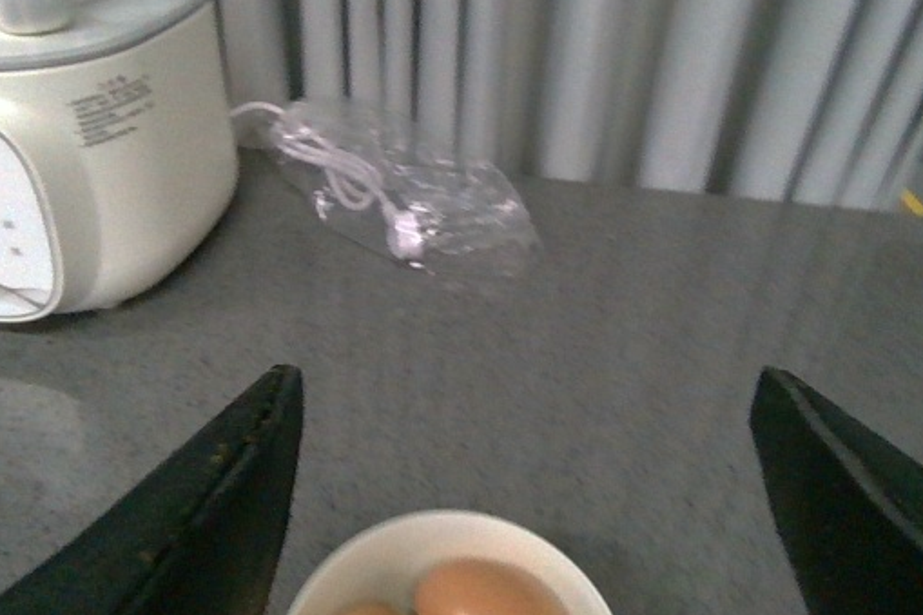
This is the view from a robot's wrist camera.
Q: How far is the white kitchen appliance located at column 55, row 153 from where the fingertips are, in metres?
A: That's about 0.341 m.
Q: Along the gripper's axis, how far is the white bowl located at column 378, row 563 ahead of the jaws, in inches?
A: It's 3.8 in.
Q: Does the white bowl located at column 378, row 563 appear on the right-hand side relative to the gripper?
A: No.
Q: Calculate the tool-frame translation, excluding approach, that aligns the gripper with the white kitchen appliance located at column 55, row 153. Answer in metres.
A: You'd move 0.212 m left and 0.079 m down.
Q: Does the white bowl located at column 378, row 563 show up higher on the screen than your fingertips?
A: No.
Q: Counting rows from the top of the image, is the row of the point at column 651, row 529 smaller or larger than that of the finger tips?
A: The row number is larger for the point at column 651, row 529.
